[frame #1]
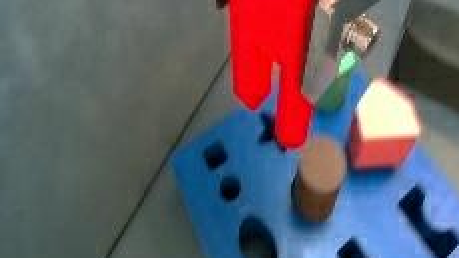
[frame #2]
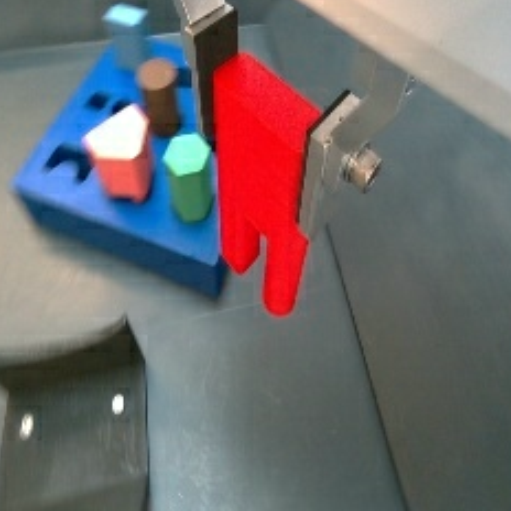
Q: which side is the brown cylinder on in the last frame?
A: Left
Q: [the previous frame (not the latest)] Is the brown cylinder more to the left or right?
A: Right
